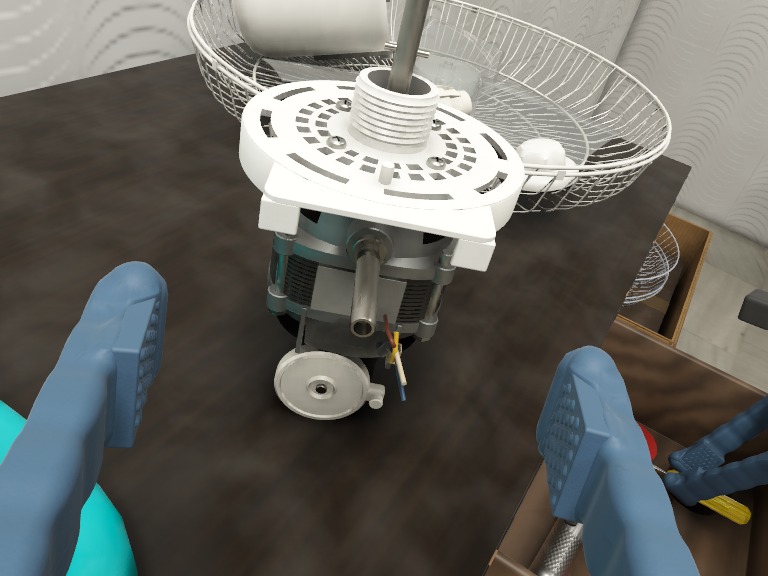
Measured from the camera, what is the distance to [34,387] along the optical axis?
0.901 ft

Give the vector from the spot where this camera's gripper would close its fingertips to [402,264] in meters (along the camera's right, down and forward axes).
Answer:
(0.013, -0.028, 0.062)

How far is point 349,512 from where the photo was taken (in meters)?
0.259

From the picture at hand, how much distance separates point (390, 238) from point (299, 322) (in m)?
0.074

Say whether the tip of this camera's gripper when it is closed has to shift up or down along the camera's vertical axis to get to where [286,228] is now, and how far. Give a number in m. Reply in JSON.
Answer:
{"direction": "up", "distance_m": 0.038}

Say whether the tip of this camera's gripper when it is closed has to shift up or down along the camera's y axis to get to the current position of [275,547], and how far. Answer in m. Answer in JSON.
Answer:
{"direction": "down", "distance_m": 0.078}

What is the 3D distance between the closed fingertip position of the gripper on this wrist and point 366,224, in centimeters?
6.3

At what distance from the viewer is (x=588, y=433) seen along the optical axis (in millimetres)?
141

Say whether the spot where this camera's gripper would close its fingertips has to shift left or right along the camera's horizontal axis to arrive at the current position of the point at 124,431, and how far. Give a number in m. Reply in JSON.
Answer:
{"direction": "left", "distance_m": 0.050}

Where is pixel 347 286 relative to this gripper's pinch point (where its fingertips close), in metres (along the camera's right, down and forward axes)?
(-0.008, -0.020, 0.066)

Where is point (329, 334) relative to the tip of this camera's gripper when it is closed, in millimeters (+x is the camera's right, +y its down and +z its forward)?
(-16, -1, 84)

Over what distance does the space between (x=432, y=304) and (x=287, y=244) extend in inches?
2.43

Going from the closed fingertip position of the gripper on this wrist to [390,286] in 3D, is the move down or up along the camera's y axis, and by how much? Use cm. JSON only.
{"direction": "up", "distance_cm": 2.0}

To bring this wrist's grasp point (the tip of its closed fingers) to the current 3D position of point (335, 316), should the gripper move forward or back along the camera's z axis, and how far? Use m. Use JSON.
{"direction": "forward", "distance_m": 0.076}

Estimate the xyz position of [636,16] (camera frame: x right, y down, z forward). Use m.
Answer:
(0.885, -0.951, 2.238)

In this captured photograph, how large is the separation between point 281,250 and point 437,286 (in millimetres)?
61

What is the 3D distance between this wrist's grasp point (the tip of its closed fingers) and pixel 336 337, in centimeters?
8.6

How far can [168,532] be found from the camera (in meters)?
0.237

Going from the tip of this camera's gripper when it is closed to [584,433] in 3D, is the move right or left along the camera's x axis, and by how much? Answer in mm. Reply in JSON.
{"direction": "right", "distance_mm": 51}

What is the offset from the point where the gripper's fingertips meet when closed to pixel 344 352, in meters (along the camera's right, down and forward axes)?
(-0.010, 0.007, 0.090)
